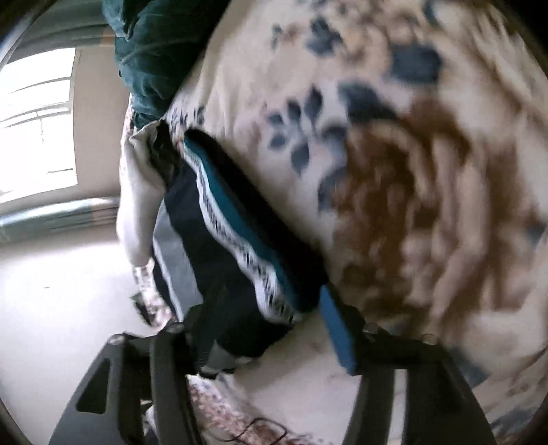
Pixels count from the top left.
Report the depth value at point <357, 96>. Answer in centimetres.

11.3

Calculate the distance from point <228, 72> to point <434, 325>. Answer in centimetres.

35.0

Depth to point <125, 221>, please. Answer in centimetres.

38.1

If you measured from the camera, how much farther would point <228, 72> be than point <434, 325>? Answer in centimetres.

12.1

